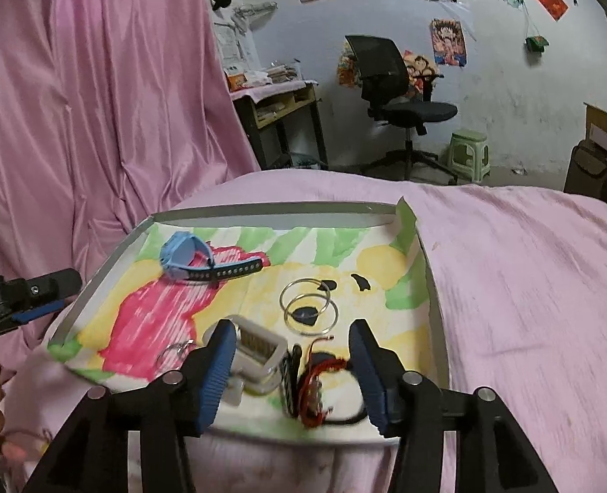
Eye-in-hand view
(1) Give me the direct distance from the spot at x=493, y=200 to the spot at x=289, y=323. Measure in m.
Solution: 0.379
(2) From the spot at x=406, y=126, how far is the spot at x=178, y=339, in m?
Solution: 1.619
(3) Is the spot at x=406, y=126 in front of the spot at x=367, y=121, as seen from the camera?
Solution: Yes.
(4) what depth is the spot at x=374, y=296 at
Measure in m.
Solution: 0.230
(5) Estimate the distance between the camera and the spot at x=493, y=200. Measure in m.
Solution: 0.353
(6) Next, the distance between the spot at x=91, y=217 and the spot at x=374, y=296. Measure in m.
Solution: 0.781
